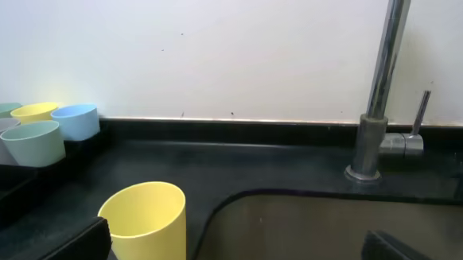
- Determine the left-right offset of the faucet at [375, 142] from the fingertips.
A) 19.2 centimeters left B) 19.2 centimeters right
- B)
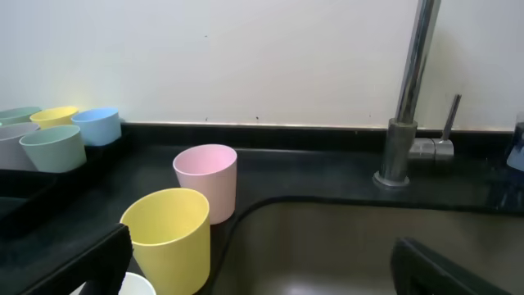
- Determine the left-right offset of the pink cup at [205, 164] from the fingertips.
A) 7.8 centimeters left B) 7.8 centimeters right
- A)
